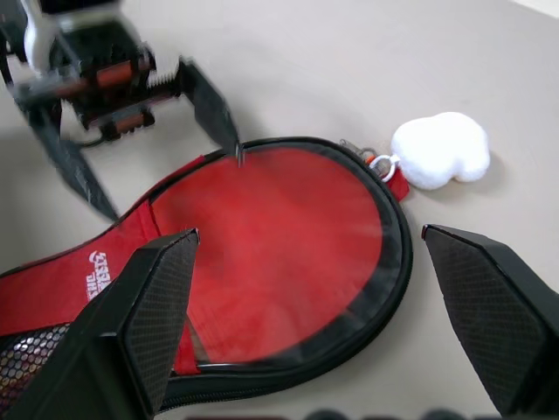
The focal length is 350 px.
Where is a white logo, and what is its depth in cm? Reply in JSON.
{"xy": [98, 280], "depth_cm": 20.2}
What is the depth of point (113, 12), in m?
0.186
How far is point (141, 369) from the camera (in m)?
0.063
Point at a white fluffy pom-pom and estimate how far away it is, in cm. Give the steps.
Pixel: (441, 148)
Opposite edges: (400, 158), (486, 141)
Size in pixels = √((486 − 400)² + (158 − 141)²) = 88 px
Physical size ≈ 6.1 cm
Distance from the camera = focal length × physical size / size in pixels = 350 × 6.1 / 88 = 24.3 cm
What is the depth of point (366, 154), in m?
0.271
